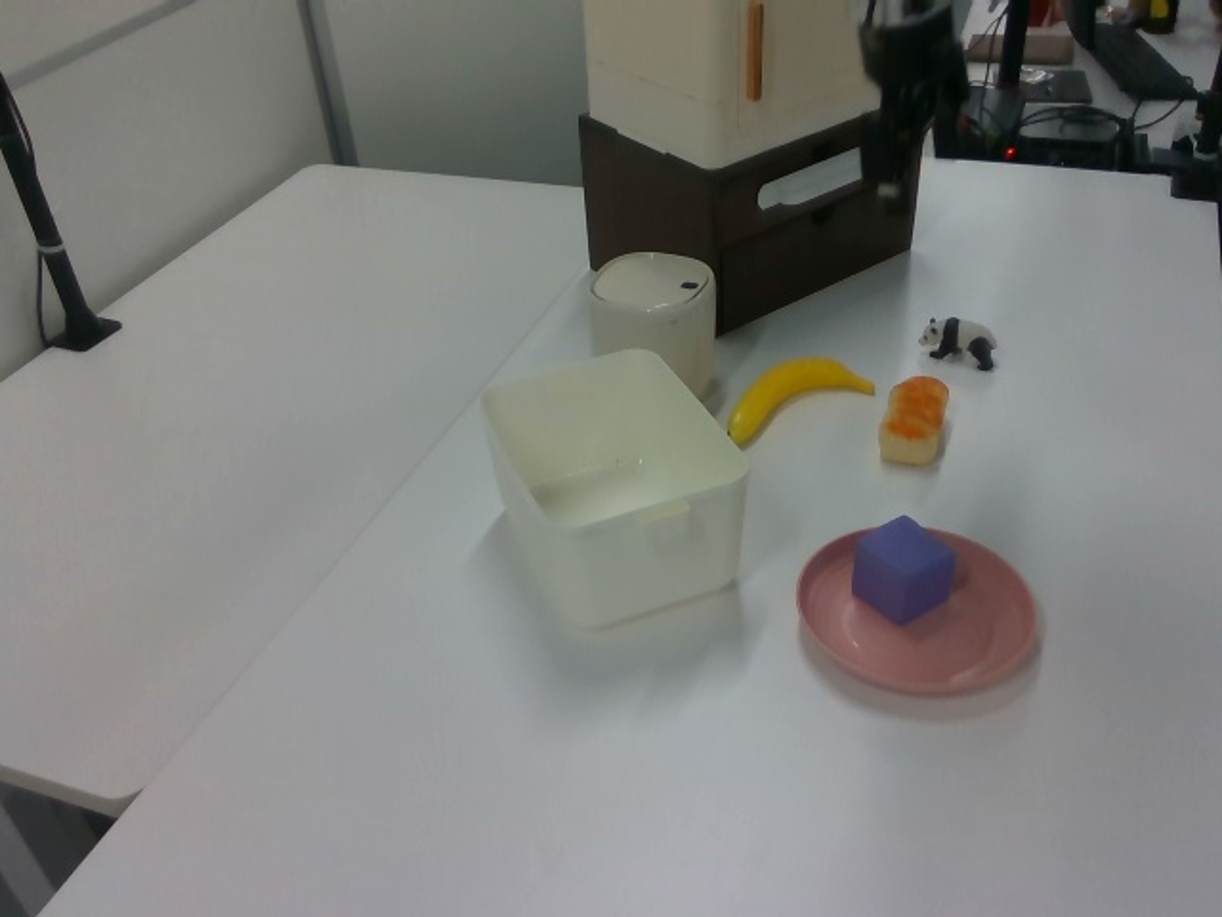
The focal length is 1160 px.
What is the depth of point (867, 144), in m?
0.96
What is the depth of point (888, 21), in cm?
91.6
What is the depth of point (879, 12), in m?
0.90
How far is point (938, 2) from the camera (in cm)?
89.4
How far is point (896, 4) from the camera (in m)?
0.89
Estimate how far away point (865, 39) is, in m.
0.94
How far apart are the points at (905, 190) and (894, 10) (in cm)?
15.5
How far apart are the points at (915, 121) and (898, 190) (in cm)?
5.7
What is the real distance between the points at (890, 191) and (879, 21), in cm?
14.2
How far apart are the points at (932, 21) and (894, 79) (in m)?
0.05
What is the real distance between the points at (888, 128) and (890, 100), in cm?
3.2
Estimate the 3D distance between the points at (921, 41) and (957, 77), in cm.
11.6
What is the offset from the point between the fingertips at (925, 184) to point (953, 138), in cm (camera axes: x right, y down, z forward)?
2.6, -4.1, 0.1
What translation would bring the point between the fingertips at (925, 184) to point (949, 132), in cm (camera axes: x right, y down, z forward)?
2.2, -4.6, -0.1
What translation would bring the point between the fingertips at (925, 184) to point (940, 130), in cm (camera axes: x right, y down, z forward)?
1.5, -4.9, 0.4
